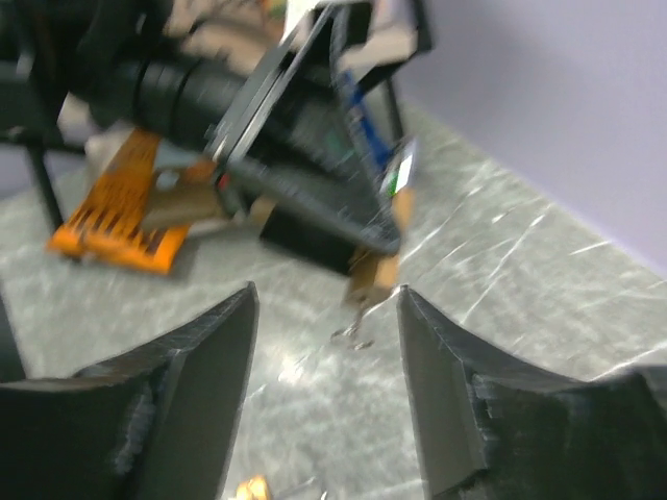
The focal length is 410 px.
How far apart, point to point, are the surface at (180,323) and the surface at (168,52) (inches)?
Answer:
Looks like 14.7 in.
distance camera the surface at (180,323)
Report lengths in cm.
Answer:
51.1 cm, roughly.
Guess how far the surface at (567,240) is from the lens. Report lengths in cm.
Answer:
Approximately 57.6 cm.
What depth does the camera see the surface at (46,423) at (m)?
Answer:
Roughly 0.049 m.
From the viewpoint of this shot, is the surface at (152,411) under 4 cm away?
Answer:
No.
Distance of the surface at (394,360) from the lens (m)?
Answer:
It's roughly 0.478 m from the lens.
